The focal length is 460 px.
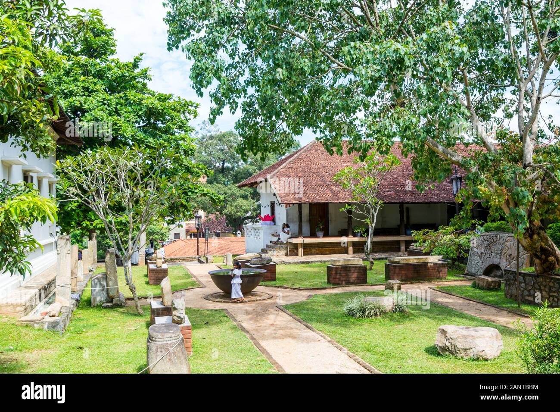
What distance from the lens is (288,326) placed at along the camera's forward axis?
10141 millimetres

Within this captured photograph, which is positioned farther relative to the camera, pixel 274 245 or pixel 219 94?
pixel 274 245

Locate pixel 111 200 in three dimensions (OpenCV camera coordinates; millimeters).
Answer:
(-4598, -147, 12422)

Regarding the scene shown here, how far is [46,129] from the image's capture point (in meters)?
6.88

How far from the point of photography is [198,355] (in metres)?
7.95

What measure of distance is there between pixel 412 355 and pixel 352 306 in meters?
3.14

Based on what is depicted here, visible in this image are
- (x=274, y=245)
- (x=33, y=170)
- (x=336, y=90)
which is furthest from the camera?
(x=274, y=245)

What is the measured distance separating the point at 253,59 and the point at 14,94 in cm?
682

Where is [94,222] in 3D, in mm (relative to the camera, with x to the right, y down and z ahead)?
(-5701, 509, 13977)

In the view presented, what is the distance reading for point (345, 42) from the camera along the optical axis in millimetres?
11180

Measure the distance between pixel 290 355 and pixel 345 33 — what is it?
8.00 m

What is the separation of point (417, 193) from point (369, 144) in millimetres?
15054

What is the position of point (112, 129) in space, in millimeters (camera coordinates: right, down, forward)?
(-5877, -2693, 15961)

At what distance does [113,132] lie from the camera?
16.0 meters

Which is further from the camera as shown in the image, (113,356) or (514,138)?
(514,138)

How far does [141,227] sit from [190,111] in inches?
322

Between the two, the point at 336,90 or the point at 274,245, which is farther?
the point at 274,245

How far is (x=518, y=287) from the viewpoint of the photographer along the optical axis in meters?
11.2

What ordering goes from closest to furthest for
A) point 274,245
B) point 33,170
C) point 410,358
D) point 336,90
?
1. point 410,358
2. point 336,90
3. point 33,170
4. point 274,245

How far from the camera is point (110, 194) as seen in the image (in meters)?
12.9

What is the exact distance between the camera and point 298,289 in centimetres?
1515

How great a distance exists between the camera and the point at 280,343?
8.78 metres
